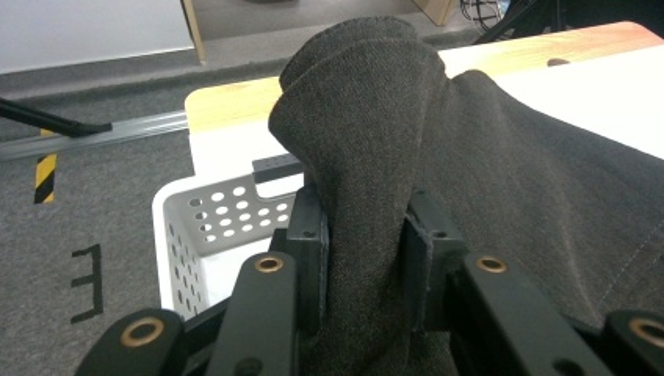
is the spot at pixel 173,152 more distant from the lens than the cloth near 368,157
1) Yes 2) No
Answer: 1
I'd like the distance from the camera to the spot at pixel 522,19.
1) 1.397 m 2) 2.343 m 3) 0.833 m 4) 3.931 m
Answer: 1
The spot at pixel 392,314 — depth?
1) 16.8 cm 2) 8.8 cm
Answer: 2
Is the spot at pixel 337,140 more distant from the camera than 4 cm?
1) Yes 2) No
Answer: 1
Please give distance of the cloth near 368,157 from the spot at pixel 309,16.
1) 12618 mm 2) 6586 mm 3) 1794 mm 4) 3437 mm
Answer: 3
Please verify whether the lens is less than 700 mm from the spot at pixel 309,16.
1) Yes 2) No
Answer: 2
